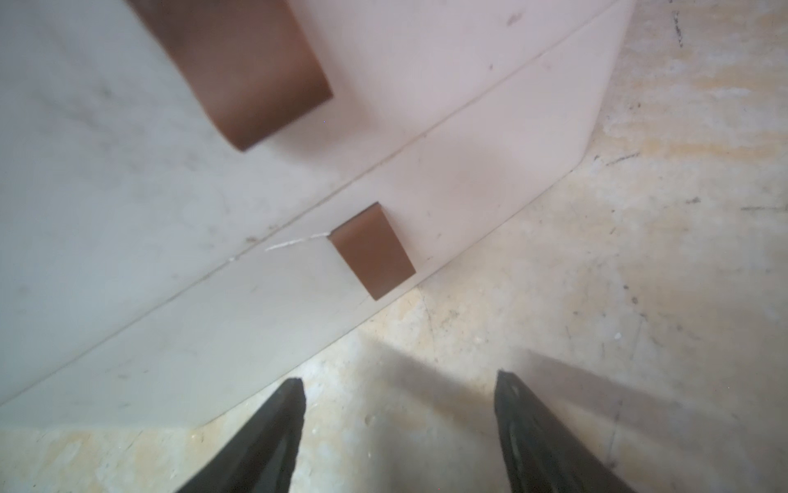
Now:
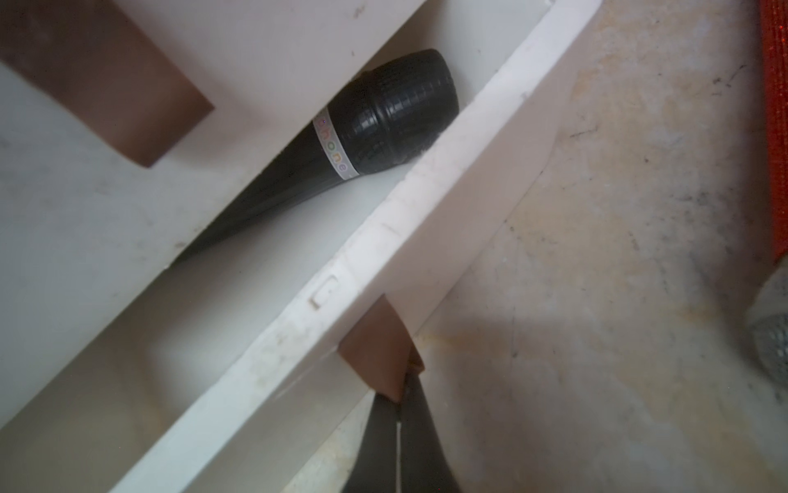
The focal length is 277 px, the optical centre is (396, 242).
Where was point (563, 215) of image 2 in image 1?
[718, 303]
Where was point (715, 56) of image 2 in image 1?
out of view
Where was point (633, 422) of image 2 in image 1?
out of view
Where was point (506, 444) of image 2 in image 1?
out of view
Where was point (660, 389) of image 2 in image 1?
out of view
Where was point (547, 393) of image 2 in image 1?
out of view
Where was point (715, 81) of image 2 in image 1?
out of view
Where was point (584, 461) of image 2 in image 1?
out of view
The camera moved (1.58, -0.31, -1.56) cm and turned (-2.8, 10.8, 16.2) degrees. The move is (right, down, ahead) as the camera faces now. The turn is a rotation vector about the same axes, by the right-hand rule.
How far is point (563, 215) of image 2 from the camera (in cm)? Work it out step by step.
Same point in image 1: (718, 303)
Lens distortion: small
Corrected for the turn = (718, 303) rotated by (2.8, -10.8, -16.2) degrees = (618, 210)
Parallax in x = 618 - 563 = 55 px
Pixels from centre = 618 - 396 = 222 px
Depth = (focal length · move right - pixels from centre · move ahead) / parallax = (277 · 1.58 - 222 · (-1.56)) / 55 = (437.66 - (-346.32)) / 55 = 783.98 / 55 = 14.3 cm
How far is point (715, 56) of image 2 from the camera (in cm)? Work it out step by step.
Same point in image 1: out of view, so can't triangulate
Depth by eye ≈ 15.7 cm
